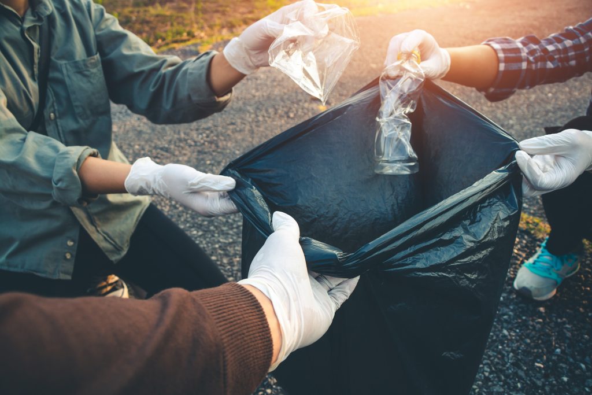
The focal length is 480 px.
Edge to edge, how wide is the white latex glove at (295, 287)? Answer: 0.112m
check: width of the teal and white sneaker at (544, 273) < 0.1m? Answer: Yes
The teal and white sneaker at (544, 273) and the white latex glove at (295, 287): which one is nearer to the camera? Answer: The white latex glove
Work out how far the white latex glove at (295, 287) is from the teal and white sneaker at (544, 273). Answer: 0.560m
